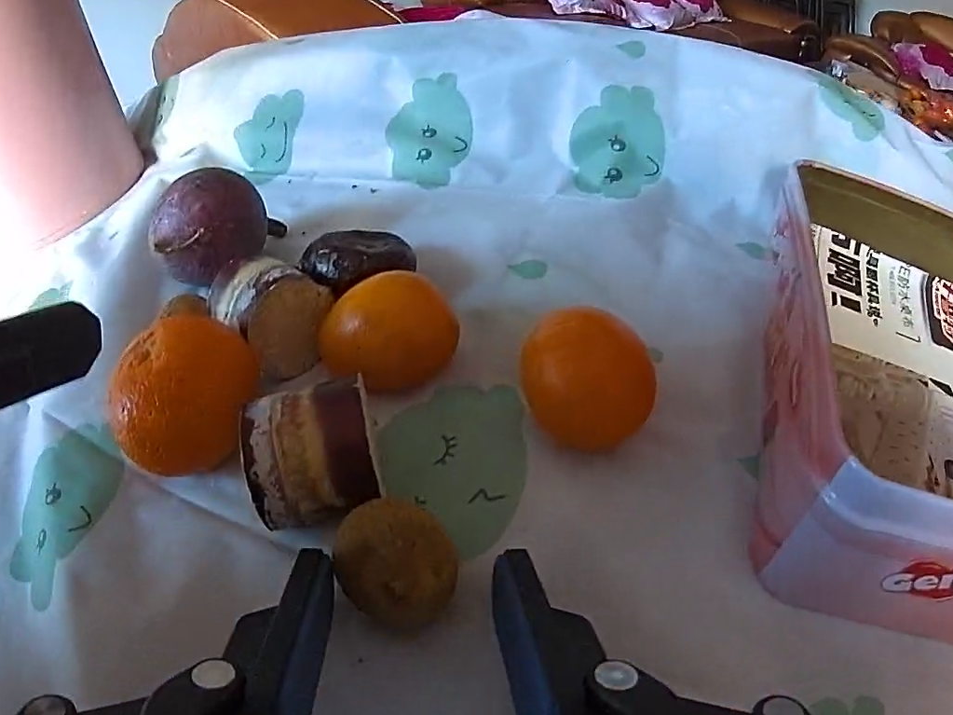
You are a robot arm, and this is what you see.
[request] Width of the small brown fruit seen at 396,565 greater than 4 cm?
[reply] no
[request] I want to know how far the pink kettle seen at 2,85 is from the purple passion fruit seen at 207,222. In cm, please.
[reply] 20.4 cm
